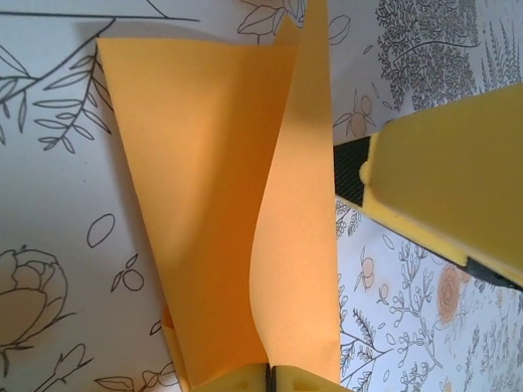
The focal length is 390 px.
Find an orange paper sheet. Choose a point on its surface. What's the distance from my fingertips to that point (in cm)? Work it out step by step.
Where the fingertips would meet: pixel (270, 385), depth ≈ 9.4 cm
Orange paper sheet: pixel (224, 125), depth ≈ 9.9 cm
Forward = object depth − fingertip depth = 9.9 − 9.4 = 0.5 cm
Right of the fingertips ≈ -1.1 cm
Down from the fingertips ≈ -6.4 cm
Distance = √(forward² + right² + down²) = √(0.5² + (-1.1)² + (-6.4)²) = 6.5 cm
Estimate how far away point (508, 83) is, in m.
0.34
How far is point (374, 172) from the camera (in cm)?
7.2
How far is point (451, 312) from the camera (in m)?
0.25
